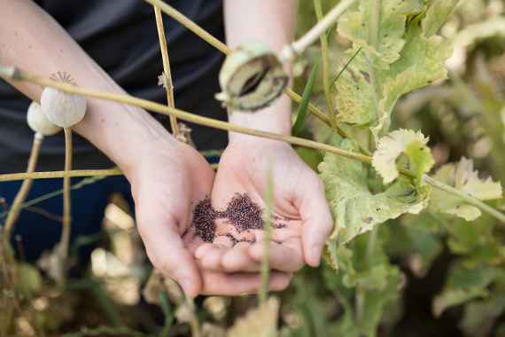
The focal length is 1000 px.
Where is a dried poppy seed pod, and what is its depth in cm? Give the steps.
Position in the image: (251, 78)
Opposite edges: (224, 104), (275, 54)
Span in pixels = √((275 − 224)² + (104 − 54)²) = 71 px
True span ≈ 4.3 cm
Depth = focal length × true span ÷ span in pixels = 1000 × 4.3 ÷ 71 = 60.6 cm
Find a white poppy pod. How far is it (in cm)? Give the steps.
Position in the image: (63, 107)
Opposite edges: (41, 97), (83, 116)
Span in pixels = √((83 − 41)² + (116 − 97)²) = 46 px
True span ≈ 3.5 cm
Depth = focal length × true span ÷ span in pixels = 1000 × 3.5 ÷ 46 = 76.1 cm
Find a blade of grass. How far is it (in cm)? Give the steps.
Position in the image: (268, 240)
Opposite edges: (264, 304), (271, 168)
Span in pixels = √((271 − 264)² + (304 − 168)²) = 136 px
True span ≈ 8.1 cm
Depth = focal length × true span ÷ span in pixels = 1000 × 8.1 ÷ 136 = 59.6 cm
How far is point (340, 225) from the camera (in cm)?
73.4
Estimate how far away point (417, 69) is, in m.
0.753
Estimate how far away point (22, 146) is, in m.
0.963
